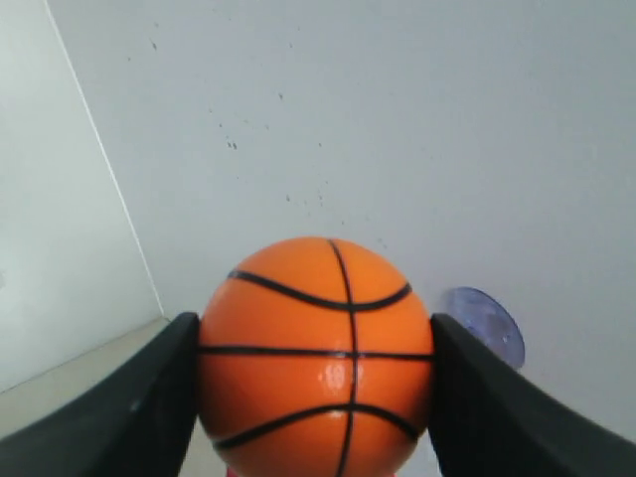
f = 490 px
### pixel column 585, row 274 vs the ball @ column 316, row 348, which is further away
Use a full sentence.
Of pixel column 585, row 274 and the ball @ column 316, row 348, the one sitting further away is pixel column 585, row 274.

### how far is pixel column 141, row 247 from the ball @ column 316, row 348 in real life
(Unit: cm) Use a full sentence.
The estimated distance from pixel column 141, row 247 to the ball @ column 316, row 348 is 76.1 centimetres.

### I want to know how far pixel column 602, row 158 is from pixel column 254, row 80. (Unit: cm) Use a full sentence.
Measured point to point, pixel column 602, row 158 and pixel column 254, row 80 are 21.9 centimetres apart.

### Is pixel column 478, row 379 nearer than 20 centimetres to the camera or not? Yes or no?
Yes.

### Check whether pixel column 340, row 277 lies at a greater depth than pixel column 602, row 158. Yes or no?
No.

